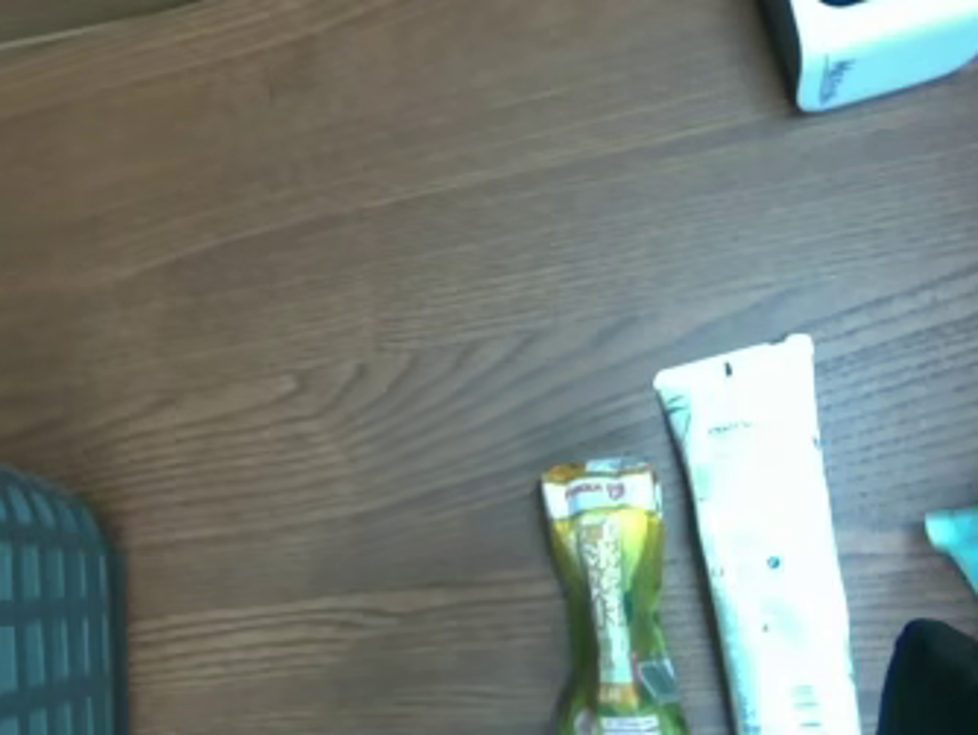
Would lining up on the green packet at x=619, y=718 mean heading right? Yep
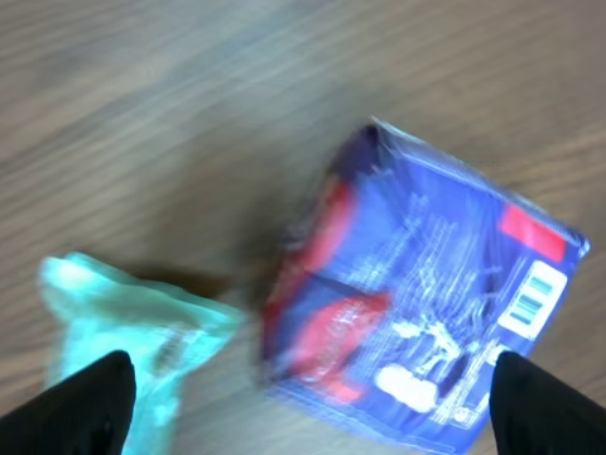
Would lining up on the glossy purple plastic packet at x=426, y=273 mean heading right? Yep
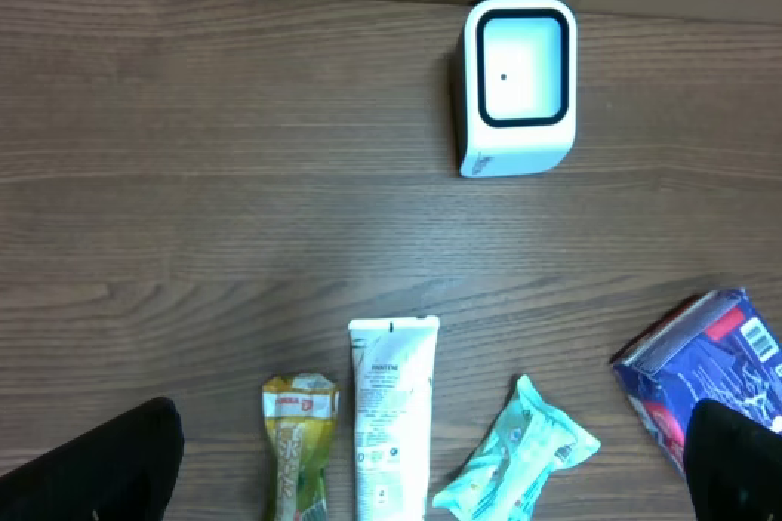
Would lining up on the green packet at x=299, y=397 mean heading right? Nope
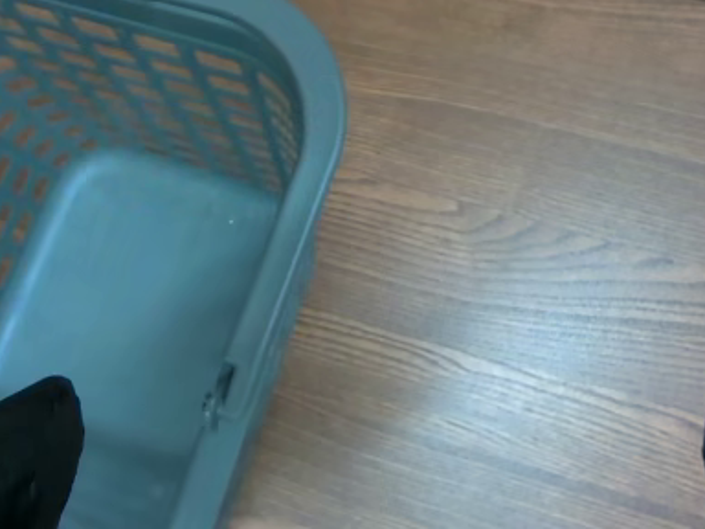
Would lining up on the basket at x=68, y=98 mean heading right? Nope
